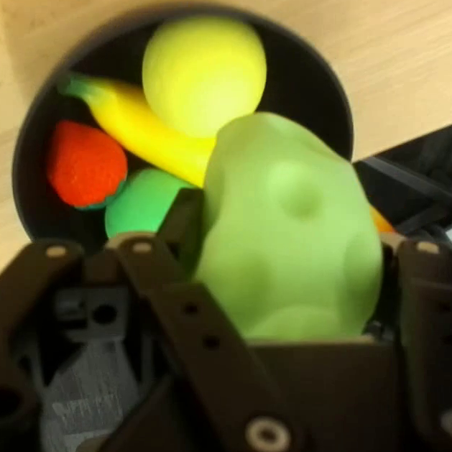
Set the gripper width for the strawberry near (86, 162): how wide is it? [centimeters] 5 centimetres.
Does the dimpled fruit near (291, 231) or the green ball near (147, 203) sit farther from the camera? The green ball.
